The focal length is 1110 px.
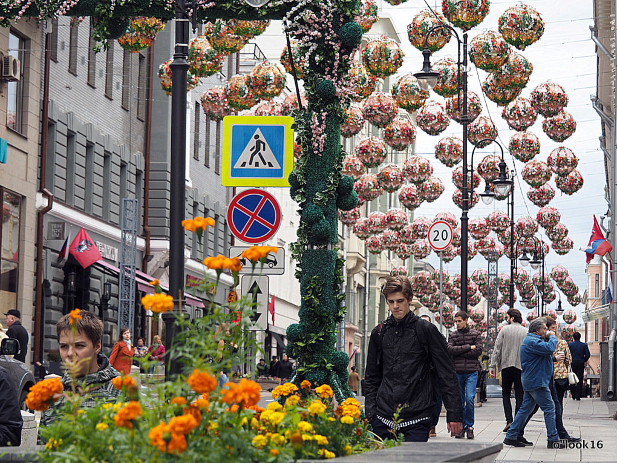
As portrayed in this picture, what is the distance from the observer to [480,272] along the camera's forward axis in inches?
2320

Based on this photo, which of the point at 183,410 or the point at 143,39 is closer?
the point at 183,410

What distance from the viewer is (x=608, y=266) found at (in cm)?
5678

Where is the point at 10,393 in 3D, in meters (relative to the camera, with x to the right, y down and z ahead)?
(-1.66, 0.90, 6.17)

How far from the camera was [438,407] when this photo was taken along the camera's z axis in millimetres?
8875

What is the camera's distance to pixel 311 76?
1091 cm

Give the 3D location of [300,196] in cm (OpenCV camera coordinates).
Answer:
(-7, -34, 1076)

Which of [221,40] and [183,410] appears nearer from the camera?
[183,410]

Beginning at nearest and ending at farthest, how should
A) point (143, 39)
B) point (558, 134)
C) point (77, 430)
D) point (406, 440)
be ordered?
point (77, 430) < point (406, 440) < point (143, 39) < point (558, 134)

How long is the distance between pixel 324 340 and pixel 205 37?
653cm

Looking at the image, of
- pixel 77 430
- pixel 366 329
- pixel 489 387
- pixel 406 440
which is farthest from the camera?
pixel 366 329

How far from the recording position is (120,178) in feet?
118

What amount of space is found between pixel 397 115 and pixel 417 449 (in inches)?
698

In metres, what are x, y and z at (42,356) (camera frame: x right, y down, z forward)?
(-6.61, 3.09, 27.50)

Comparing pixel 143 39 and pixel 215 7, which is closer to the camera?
pixel 215 7

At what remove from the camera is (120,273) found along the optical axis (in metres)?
28.4

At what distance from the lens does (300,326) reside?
35.0ft

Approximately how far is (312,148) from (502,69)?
387 inches

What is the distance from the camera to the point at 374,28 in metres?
66.3

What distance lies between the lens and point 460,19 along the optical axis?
1858 centimetres

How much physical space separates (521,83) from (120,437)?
16.7m

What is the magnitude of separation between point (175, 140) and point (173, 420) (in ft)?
19.8

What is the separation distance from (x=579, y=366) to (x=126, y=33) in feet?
80.4
